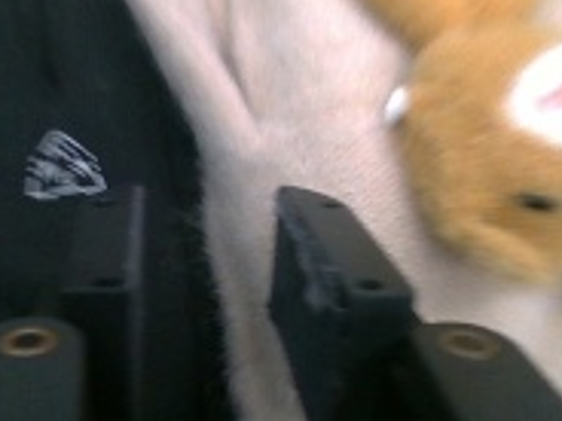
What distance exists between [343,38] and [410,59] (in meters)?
0.015

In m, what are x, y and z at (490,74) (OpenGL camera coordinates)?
(0.040, 0.027, -0.142)

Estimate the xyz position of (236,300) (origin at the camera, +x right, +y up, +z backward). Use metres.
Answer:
(-0.009, -0.017, -0.127)

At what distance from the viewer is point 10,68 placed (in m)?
0.133

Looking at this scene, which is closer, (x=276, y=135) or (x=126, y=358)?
(x=126, y=358)

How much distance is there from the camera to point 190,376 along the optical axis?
0.394ft

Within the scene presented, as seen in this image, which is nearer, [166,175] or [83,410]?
[83,410]

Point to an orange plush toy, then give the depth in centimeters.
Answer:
(511, 123), 13.8 centimeters

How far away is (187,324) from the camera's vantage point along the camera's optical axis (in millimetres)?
122

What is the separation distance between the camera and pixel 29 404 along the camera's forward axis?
0.063 metres

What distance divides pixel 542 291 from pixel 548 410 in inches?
2.49

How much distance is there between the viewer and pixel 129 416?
79 millimetres

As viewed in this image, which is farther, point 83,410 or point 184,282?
point 184,282

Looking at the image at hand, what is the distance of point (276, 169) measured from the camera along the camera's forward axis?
13.0 centimetres

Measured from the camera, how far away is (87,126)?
133 millimetres

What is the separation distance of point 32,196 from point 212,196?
0.036m

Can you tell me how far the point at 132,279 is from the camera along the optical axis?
8.0 cm

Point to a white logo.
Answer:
(62, 169)

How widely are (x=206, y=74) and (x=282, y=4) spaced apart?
26mm

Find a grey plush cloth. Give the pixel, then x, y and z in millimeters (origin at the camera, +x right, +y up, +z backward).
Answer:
(255,77), at (-6, 27, -137)
